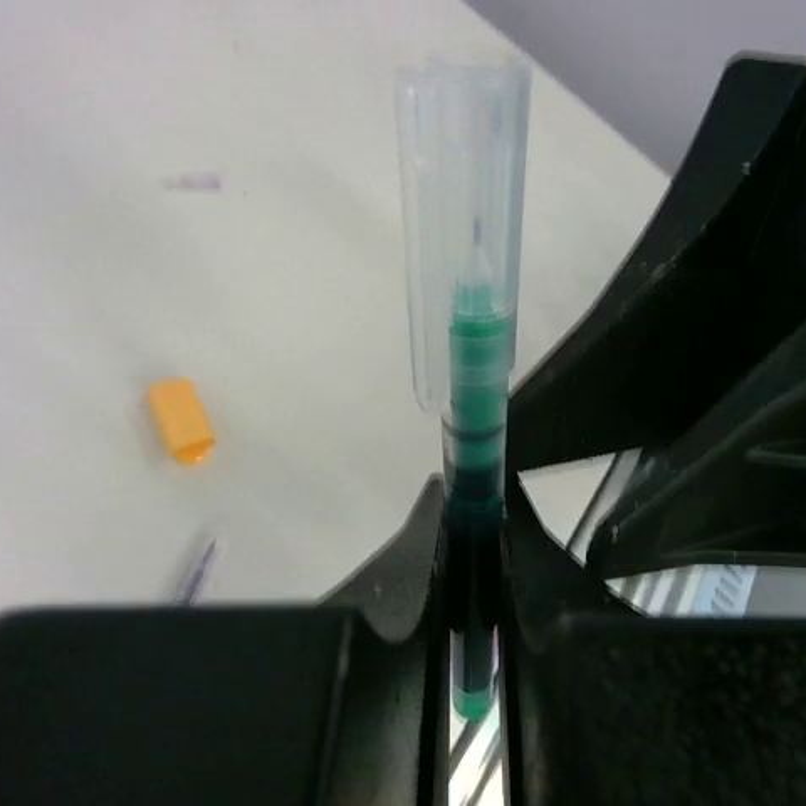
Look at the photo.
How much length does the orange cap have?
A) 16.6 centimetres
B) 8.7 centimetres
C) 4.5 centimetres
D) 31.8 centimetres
C
